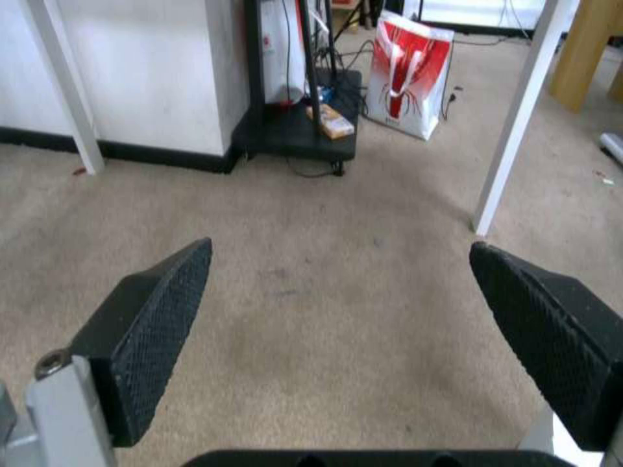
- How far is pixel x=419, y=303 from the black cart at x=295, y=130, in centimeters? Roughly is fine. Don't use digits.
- Sixty-two centimetres.
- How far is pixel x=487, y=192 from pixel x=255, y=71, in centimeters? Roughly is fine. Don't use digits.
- Seventy-three centimetres.
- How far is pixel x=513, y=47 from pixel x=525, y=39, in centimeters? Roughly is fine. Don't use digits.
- Twenty-seven centimetres.
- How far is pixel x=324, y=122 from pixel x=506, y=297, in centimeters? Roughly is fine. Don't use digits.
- One hundred three centimetres.
